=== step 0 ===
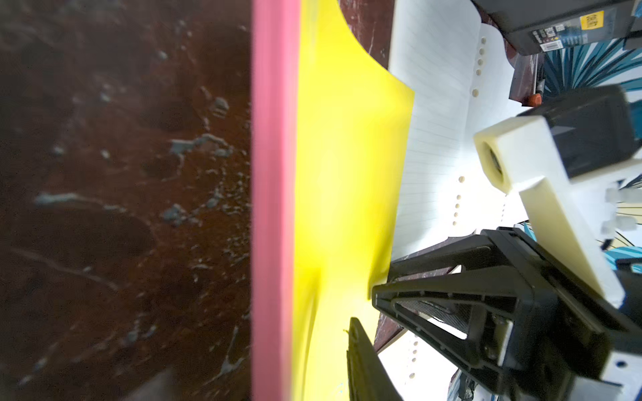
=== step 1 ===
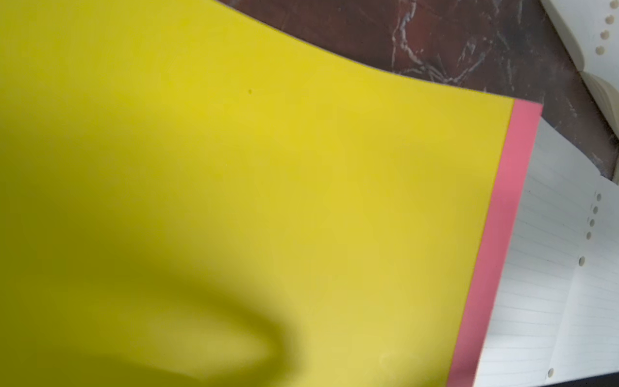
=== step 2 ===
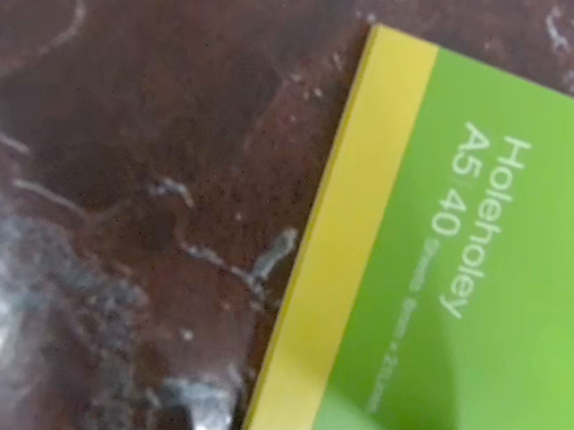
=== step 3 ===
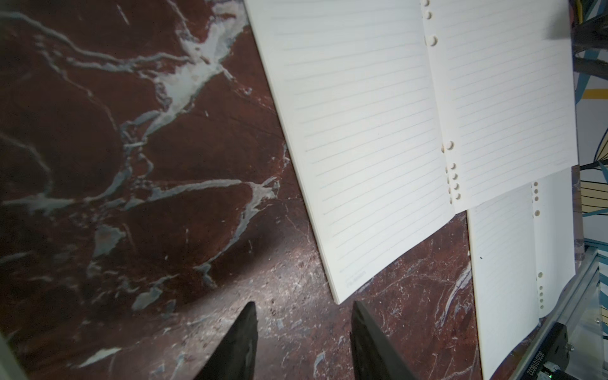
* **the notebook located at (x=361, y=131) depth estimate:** 15.5cm.
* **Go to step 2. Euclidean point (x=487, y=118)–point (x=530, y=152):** 1.0cm.
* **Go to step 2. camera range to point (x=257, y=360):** 10.0cm.
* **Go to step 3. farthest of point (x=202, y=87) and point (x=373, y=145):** Point (x=373, y=145).
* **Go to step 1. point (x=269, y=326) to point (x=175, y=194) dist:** 4.9cm.
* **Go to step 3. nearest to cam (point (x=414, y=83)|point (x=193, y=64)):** Point (x=193, y=64).
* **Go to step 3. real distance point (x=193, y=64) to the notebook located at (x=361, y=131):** 11.1cm.
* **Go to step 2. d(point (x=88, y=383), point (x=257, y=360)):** 2.5cm.
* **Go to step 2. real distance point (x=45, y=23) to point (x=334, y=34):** 3.9cm.
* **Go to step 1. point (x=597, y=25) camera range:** 23.0cm.
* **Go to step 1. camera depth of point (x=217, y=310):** 9.0cm.
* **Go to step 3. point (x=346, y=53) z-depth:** 14.7cm.
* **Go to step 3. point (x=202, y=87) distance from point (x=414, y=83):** 16.1cm.
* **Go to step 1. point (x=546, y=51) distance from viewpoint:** 20.5cm.
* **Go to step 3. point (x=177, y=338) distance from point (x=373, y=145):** 16.4cm.
